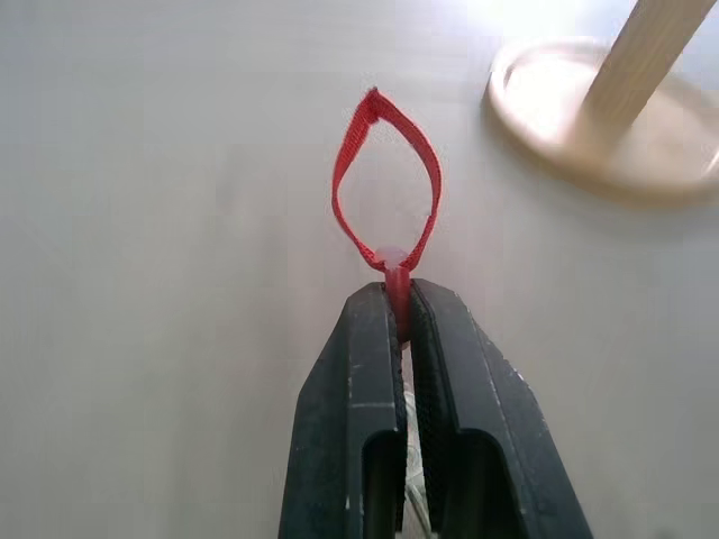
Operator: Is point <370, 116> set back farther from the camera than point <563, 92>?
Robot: No
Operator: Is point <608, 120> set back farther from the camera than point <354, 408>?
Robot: Yes
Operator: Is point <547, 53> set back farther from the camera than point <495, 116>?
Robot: Yes
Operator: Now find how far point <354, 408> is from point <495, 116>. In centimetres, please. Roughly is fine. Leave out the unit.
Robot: 22
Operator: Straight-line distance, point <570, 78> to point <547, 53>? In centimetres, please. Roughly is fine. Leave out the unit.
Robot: 3
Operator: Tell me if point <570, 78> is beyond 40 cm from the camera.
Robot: No
